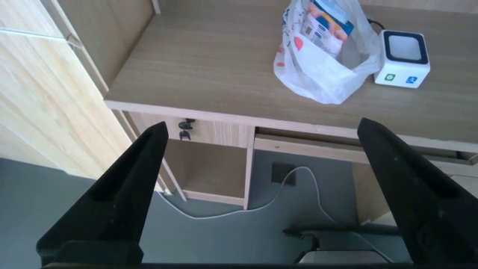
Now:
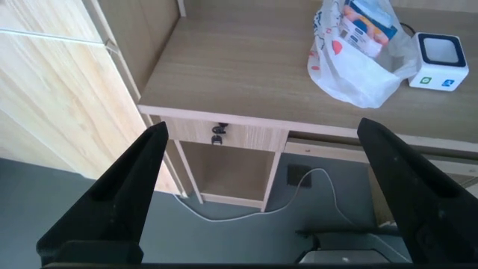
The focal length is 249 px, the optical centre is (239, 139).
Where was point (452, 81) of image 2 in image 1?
[415, 78]
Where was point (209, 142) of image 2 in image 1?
[178, 138]
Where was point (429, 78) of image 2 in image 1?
[393, 75]
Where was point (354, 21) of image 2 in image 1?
[317, 17]
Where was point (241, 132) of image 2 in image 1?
[209, 128]
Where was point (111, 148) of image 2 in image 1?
[89, 144]
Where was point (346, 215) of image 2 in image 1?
[329, 213]
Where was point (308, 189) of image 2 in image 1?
[293, 187]
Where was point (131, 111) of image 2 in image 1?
[102, 107]
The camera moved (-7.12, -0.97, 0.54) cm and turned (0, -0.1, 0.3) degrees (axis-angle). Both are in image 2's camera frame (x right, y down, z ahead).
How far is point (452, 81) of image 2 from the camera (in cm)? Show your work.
Match in image 1: (415, 78)
Lens distortion: small
With the camera's turn undone = (415, 78) rotated by (0, 0.1, -0.3) degrees = (415, 77)
Disparity in x = 415 - 452 = -37 px
Pixels from centre = 415 - 239 = 176 px
Depth = (focal length * move right - pixels from centre * move ahead) / disparity = (249 * (-7.12) - 176 * 0.54) / (-37) = (-1772.88 - 95.04) / (-37) = -1867.92 / (-37) = 50.5 cm
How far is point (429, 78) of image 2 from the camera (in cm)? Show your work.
Match in image 1: (393, 75)
Lens distortion: small
With the camera's turn undone = (393, 75) rotated by (0, 0.1, -0.3) degrees = (393, 74)
Disparity in x = 393 - 429 = -36 px
Pixels from centre = 393 - 239 = 154 px
Depth = (focal length * move right - pixels from centre * move ahead) / disparity = (249 * (-7.12) - 154 * 0.54) / (-36) = (-1772.88 - 83.16) / (-36) = -1856.04 / (-36) = 51.6 cm
